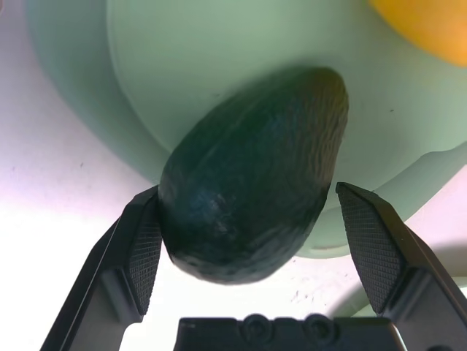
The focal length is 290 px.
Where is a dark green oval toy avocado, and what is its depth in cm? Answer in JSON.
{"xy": [252, 175], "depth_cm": 9.3}
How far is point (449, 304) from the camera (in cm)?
6.7
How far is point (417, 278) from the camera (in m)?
0.074
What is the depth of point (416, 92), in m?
0.127
